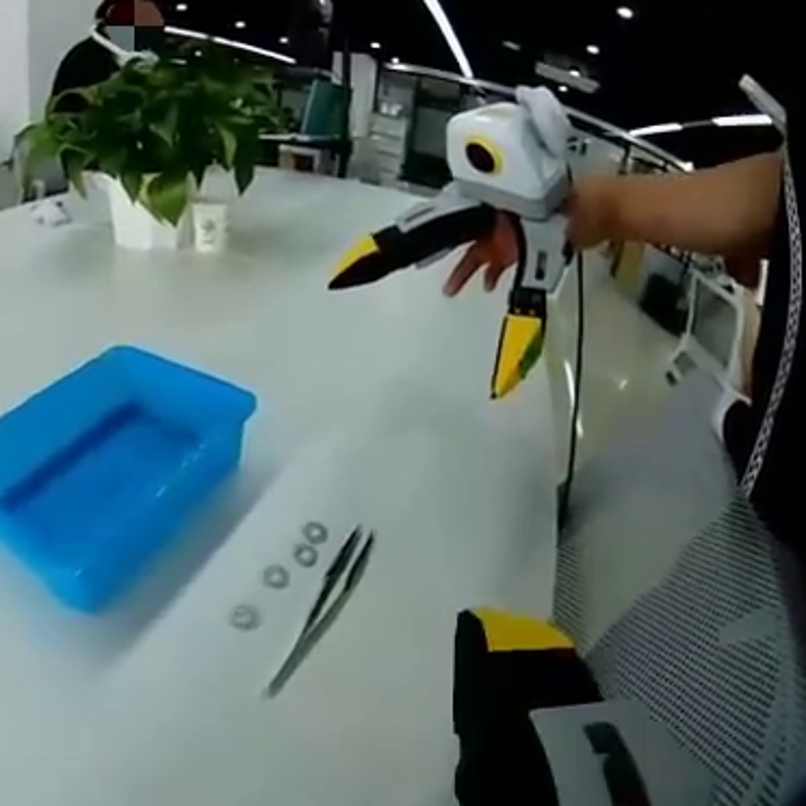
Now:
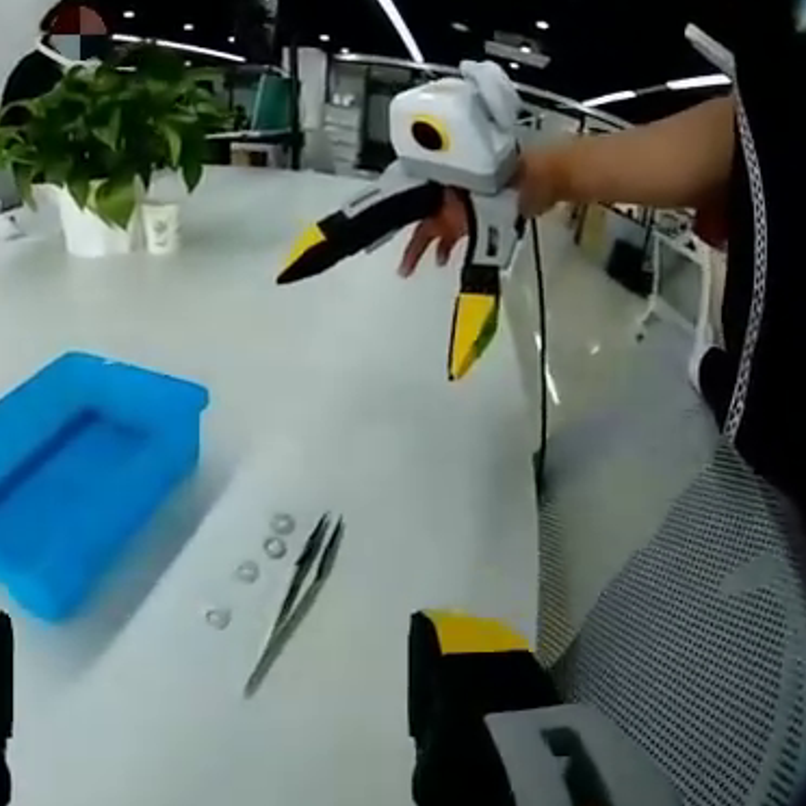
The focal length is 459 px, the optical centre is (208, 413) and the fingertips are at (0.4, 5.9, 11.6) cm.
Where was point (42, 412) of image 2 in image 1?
[87, 403]
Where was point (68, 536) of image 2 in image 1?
[106, 528]
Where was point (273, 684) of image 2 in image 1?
[297, 686]
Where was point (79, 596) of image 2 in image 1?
[112, 589]
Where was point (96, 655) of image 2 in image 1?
[126, 647]
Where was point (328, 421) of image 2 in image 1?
[366, 435]
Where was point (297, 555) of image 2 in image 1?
[328, 565]
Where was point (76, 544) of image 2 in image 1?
[114, 538]
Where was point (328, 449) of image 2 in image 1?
[364, 463]
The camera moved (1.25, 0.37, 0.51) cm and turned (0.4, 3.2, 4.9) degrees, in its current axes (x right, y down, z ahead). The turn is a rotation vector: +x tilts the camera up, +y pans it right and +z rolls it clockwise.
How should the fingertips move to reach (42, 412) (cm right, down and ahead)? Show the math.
Match in image 1: (87, 403)
Lens distortion: too large to triangulate
Estimated depth ≈ 31.4 cm
Right of the camera ≈ -11.9 cm
Down from the camera ≈ 0.0 cm
From the fingertips = (right, down, depth) - fingertips = (-11.9, 0.0, 31.4) - (0.4, 5.9, 11.6) = (-12.3, -5.9, 19.8) cm
Between the fingers? no
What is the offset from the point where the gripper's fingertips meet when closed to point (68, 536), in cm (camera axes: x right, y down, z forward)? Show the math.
Match in image 1: (106, 528)
Lens distortion: too large to triangulate
Estimated depth ≈ 19.6 cm
Right of the camera ≈ -6.4 cm
Down from the camera ≈ 5.6 cm
From the fingertips = (right, down, depth) - fingertips = (-6.4, 5.6, 19.6) - (0.4, 5.9, 11.6) = (-6.8, -0.3, 8.0) cm
Between the fingers? no
